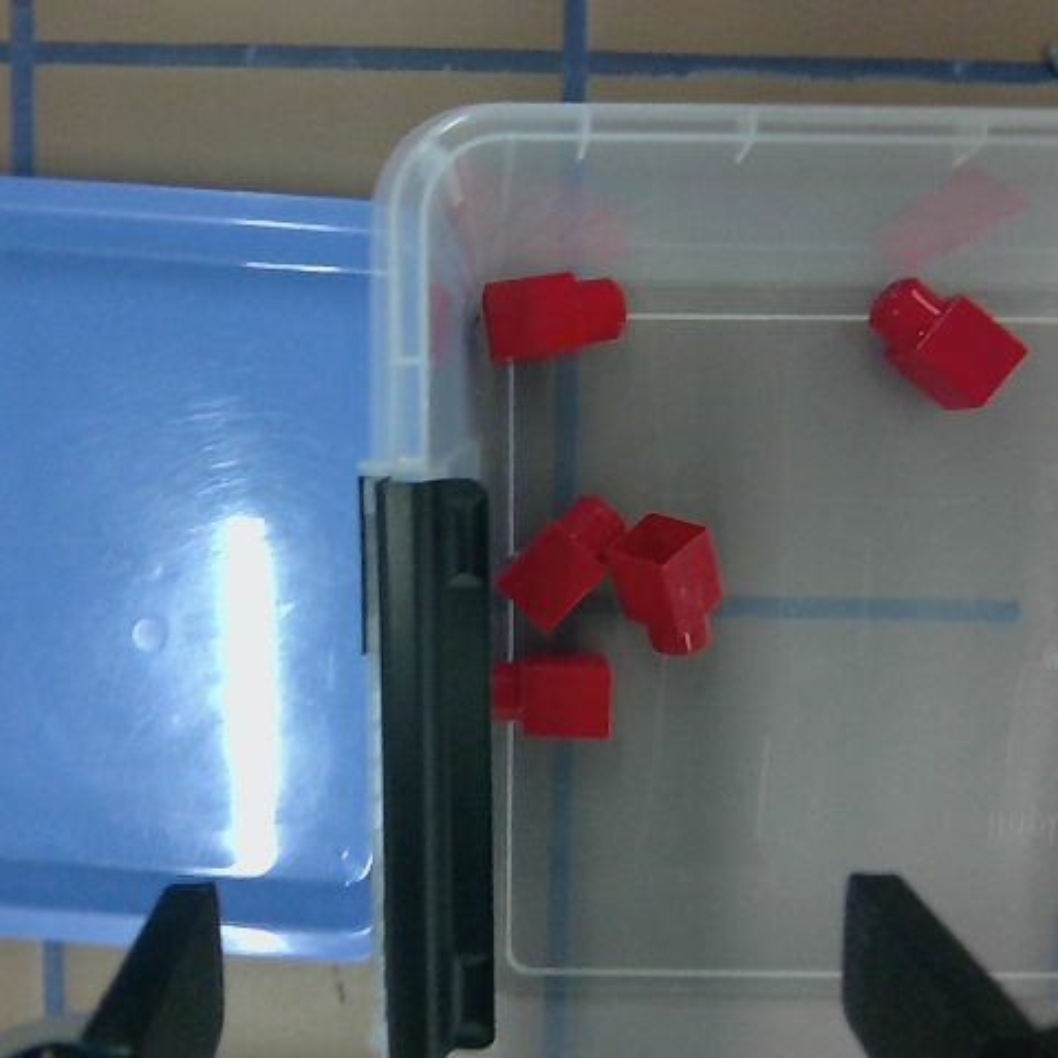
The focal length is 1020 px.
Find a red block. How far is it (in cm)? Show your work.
Pixel: (948, 347)
Endpoints: (882, 291), (997, 387)
Apparent size = √((997 − 882)² + (387 − 291)²) = 150 px
Real size ≈ 6.1 cm
Distance = focal length × real size / apparent size = 1020 × 6.1 / 150 = 41.5 cm
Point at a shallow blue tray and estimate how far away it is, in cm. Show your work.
Pixel: (95, 439)
Endpoints: (98, 186), (98, 940)
Apparent size = 940 − 186 = 754 px
Real size ≈ 33.1 cm
Distance = focal length × real size / apparent size = 1020 × 33.1 / 754 = 44.8 cm
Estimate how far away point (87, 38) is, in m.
0.448
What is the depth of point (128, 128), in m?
0.452
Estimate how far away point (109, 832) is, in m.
0.479
